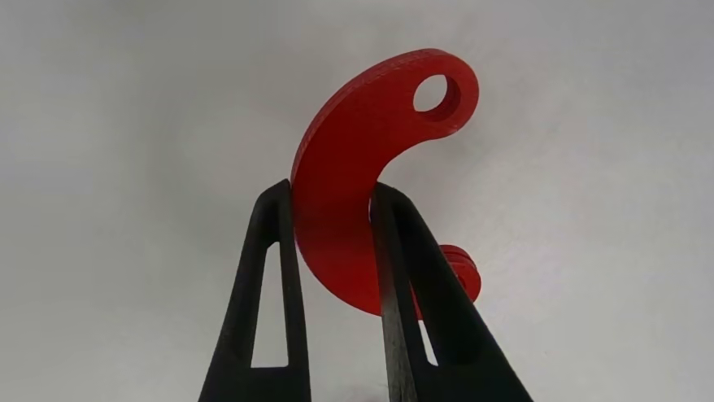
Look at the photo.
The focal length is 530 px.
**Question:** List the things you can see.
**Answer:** Two black gripper fingers, a curved red part, a pale surface

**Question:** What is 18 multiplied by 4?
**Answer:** Seventy-two

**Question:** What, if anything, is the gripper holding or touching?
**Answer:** It has a curved red piece between its two fingers.

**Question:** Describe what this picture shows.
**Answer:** A black two-fingered gripper is closed around a curved red part with a hole near one end, above a plain, pale grey surface.

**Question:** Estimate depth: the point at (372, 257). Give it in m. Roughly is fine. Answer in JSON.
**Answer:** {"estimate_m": 0.14}

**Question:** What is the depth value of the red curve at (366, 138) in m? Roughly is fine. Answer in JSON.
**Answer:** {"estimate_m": 0.12}

